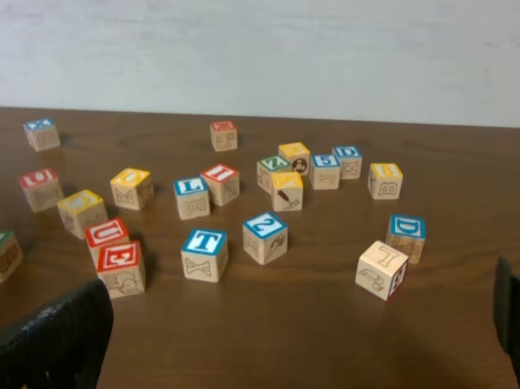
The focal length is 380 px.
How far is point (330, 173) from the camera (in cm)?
43.7
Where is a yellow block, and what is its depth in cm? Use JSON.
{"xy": [285, 180], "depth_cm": 40.1}
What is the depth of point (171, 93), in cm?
60.2
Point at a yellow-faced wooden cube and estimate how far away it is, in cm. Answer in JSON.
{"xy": [81, 206], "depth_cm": 34.7}
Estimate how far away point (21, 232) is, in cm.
35.9
